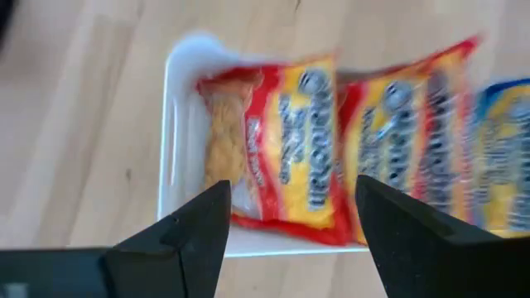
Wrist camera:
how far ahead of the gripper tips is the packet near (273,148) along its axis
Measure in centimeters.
8.3
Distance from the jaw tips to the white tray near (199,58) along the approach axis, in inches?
6.2
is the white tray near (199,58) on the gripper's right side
Nope
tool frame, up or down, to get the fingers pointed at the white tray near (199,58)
up
